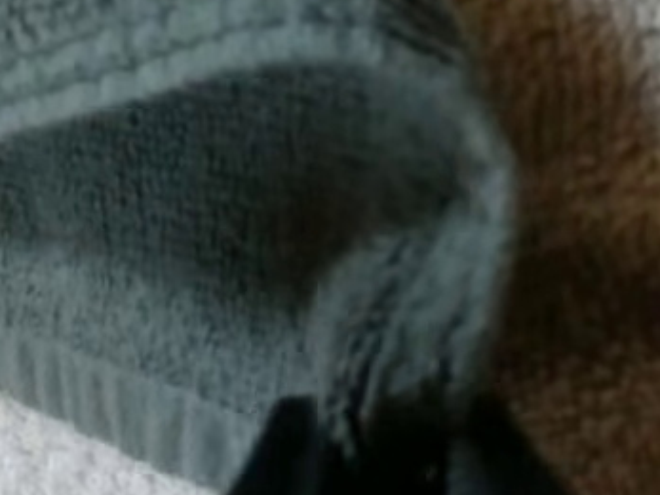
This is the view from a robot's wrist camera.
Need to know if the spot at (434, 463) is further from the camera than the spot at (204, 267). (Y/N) N
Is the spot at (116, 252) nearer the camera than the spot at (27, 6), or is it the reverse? The spot at (27, 6)
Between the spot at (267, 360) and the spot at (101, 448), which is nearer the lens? The spot at (267, 360)
